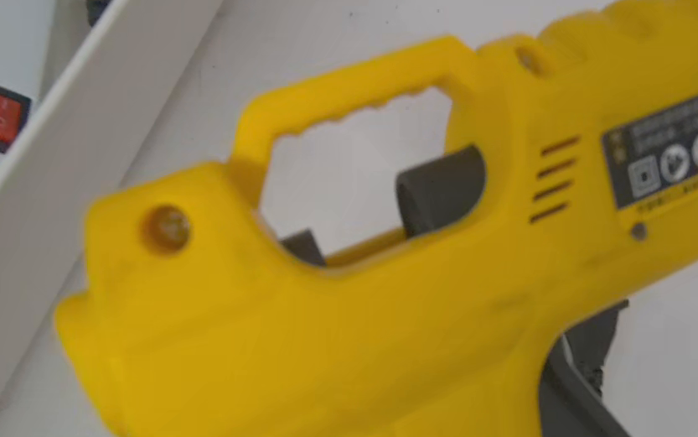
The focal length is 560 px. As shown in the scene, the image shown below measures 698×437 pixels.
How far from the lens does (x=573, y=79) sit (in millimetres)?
77

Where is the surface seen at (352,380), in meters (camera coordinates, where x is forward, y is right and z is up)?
(0.066, 0.001, -0.018)

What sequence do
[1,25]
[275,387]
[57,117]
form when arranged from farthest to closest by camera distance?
[1,25]
[57,117]
[275,387]

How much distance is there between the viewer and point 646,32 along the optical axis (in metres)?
0.083

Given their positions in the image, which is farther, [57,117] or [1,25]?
[1,25]

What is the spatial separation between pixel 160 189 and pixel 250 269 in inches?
0.53

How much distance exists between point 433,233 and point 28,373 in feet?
0.530

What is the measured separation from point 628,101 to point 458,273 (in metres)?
0.035

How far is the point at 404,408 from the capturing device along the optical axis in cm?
6.9

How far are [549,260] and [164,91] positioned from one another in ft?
0.504

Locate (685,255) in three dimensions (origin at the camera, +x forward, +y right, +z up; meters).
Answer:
(0.081, 0.052, -0.005)

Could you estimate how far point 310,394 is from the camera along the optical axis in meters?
0.065

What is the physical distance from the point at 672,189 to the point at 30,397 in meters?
0.187

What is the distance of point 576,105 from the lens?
0.076 m

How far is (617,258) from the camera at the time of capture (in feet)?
0.252

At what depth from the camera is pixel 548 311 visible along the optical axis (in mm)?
74

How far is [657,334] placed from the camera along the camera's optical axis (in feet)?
0.792

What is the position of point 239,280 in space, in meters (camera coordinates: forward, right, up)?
(0.065, -0.012, -0.007)

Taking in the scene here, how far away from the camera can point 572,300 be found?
0.075m

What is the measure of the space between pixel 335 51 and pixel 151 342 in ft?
0.598

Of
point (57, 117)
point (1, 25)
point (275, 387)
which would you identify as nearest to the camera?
point (275, 387)
